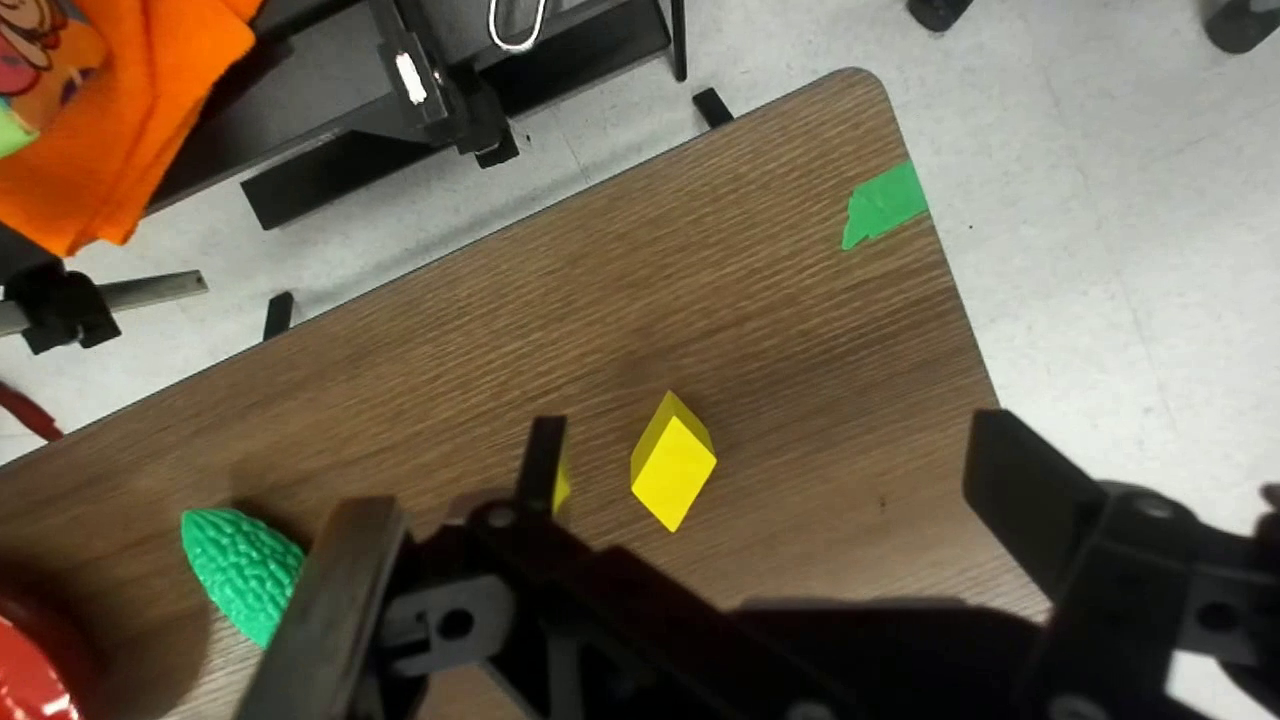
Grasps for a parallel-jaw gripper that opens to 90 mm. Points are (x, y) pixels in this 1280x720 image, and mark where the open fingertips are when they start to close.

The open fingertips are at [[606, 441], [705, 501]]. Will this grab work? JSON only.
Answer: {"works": true}

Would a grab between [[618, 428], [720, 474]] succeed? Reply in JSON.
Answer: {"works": true}

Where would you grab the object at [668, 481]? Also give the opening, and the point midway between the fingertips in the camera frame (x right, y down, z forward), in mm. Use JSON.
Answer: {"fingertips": [[624, 422], [715, 479]], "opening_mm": 52, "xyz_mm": [13, 42, 350]}

